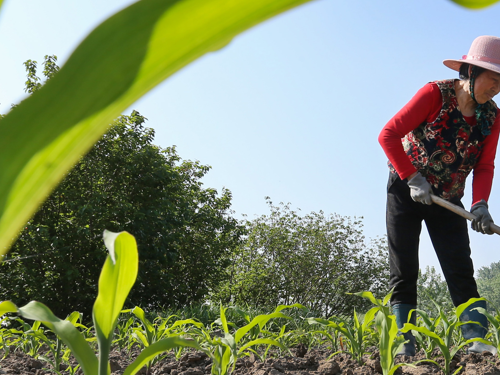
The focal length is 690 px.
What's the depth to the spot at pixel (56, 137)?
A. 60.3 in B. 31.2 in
B.
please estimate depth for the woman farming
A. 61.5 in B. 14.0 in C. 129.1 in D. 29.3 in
C.
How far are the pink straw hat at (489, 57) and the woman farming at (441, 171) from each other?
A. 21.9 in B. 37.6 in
A.
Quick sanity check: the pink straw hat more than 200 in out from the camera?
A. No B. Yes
A.
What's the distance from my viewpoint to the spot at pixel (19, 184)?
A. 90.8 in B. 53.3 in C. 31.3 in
C.
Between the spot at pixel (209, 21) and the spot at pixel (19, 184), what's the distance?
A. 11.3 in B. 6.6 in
A.
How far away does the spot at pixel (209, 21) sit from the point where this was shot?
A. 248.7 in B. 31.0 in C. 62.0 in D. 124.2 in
B.
